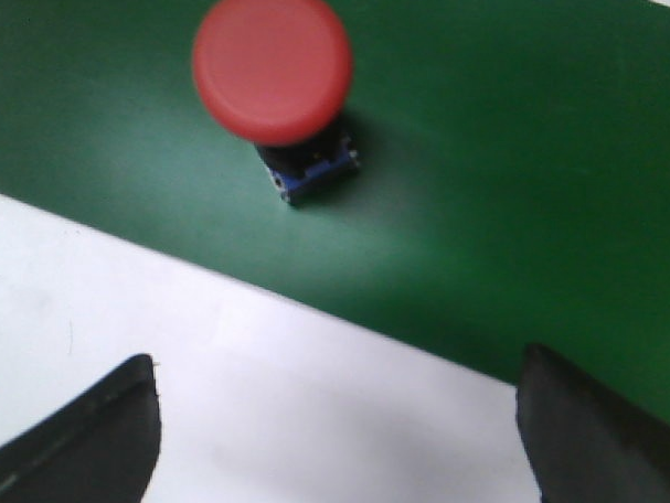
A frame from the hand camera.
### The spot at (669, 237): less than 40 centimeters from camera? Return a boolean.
True

